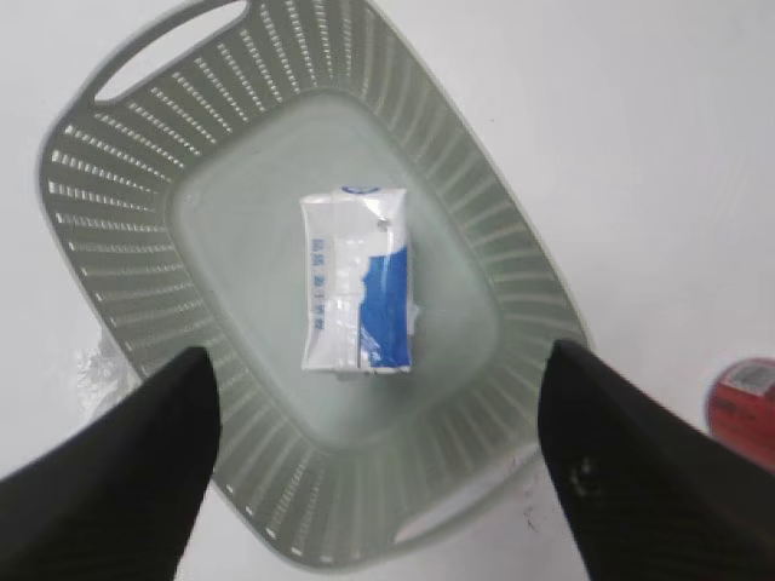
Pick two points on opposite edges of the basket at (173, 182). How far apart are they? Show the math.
Real span ≈ 30.7 cm
Edges: (149, 29), (480, 506)
Span in pixels = √((480 - 149)² + (506 - 29)²) = 581 px
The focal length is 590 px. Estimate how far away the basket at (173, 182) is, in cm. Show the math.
Distance = focal length · real span / span in pixels = 590 · 30.7 / 581 = 31.2 cm
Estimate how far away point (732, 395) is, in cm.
28.9
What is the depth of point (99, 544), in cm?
7.3
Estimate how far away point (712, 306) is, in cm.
31.1
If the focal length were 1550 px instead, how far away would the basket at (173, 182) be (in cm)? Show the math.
Distance = focal length · real span / span in pixels = 1550 · 30.7 / 581 = 81.9 cm
